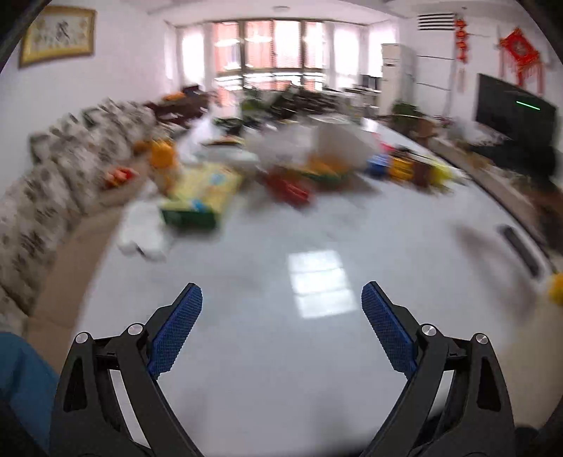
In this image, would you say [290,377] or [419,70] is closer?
[290,377]

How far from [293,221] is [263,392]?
207 mm

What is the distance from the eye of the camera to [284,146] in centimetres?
34.2

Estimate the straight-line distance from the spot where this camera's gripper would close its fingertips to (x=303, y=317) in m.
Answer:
0.07

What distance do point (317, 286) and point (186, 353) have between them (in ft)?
0.46

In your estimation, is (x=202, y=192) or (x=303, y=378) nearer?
(x=303, y=378)

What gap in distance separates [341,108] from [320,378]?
0.84 m

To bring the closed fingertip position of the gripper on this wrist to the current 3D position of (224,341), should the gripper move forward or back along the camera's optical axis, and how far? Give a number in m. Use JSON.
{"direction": "forward", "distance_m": 0.031}

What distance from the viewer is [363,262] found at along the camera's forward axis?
0.23 m

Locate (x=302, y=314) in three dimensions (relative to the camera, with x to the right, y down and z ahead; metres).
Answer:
(0.018, 0.076, 0.183)

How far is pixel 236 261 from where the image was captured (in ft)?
0.76

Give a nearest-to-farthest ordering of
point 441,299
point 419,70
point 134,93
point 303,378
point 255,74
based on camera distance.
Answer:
point 303,378, point 441,299, point 134,93, point 419,70, point 255,74

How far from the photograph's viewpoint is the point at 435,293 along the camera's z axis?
0.19 metres

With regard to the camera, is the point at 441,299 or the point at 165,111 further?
the point at 165,111

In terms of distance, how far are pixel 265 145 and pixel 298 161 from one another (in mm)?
63

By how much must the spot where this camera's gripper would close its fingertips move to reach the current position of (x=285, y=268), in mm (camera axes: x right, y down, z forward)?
(4, 6, 95)

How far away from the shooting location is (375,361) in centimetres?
14.3

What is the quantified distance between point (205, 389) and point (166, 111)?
327.1 centimetres

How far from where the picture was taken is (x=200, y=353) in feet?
0.49

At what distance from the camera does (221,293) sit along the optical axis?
20.0 cm

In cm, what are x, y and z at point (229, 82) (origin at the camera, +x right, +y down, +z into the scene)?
(-105.6, -297.5, 350.9)

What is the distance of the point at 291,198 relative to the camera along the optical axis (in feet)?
1.04

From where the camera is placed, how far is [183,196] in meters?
0.28

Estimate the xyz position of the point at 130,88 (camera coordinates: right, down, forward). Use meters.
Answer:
(-1.773, -1.654, 1.632)

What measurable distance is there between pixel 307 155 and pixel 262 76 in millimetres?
4405

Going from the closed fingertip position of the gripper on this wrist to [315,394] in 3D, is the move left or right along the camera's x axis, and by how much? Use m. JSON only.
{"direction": "right", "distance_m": 0.025}

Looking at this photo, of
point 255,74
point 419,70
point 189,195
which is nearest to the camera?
point 189,195
